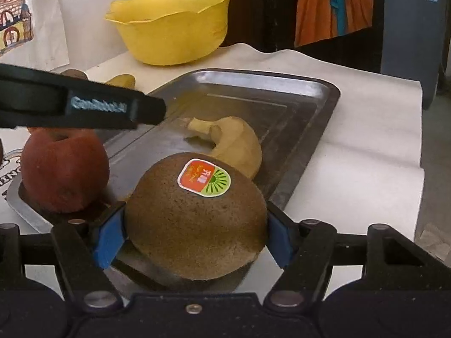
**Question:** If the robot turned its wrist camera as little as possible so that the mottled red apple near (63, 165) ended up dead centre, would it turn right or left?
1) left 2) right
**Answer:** 1

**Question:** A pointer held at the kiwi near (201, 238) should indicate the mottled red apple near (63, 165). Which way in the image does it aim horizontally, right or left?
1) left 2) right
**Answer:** 1

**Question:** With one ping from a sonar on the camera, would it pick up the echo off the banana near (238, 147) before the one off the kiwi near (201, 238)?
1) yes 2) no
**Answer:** 2

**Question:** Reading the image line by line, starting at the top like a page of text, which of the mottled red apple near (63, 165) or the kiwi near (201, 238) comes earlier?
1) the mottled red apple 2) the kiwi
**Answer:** 1

